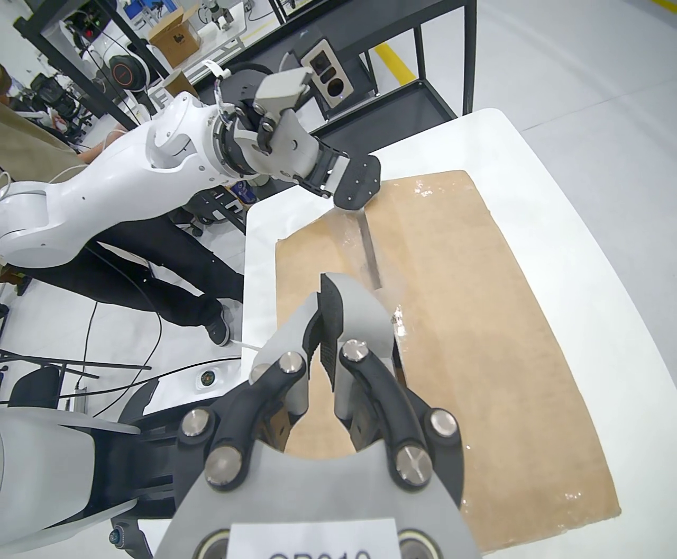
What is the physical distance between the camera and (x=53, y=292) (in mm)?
2013

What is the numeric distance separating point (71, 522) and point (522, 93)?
6.950ft

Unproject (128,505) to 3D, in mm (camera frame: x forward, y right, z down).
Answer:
(668, -571, 635)

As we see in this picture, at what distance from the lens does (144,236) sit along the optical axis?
76.5 cm

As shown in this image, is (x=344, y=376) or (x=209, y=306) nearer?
(x=344, y=376)

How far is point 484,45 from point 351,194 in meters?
1.945

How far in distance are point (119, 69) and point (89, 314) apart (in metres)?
1.547

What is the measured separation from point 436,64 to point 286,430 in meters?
2.005

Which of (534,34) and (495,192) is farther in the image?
(534,34)

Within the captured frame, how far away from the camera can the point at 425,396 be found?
194mm

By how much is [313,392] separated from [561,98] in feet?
5.460

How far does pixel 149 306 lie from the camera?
2.872 ft

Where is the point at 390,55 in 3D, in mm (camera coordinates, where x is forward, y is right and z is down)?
(1607, 389, -1479)

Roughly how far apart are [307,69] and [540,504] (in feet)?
1.048

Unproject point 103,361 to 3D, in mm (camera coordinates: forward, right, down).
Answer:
(1493, -1377, 498)

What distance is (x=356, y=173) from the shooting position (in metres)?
0.252

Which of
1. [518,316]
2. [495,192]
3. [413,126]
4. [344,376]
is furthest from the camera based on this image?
[413,126]

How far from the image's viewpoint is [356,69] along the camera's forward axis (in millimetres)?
1478

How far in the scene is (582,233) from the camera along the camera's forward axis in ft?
1.152

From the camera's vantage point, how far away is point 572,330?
1.021 ft

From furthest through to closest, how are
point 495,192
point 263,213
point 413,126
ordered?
point 413,126 → point 263,213 → point 495,192

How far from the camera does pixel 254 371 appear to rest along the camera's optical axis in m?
0.082

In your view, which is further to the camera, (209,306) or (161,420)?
(209,306)
